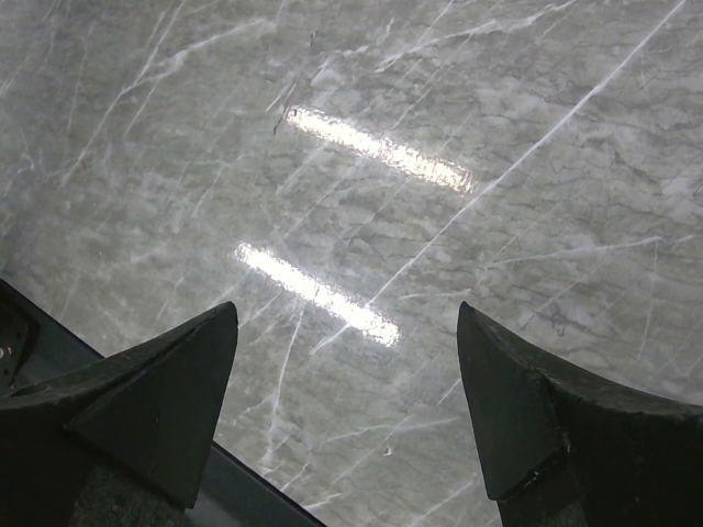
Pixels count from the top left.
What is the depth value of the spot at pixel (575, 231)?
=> 24.8 cm
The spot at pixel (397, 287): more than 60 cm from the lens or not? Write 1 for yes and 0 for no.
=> 0
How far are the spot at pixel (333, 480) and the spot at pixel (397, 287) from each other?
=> 14.3 cm
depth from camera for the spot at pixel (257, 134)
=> 32.4 cm
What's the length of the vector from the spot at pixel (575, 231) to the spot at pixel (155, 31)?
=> 36.4 cm
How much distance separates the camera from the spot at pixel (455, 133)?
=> 27.3 cm
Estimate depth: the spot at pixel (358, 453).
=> 29.3 cm
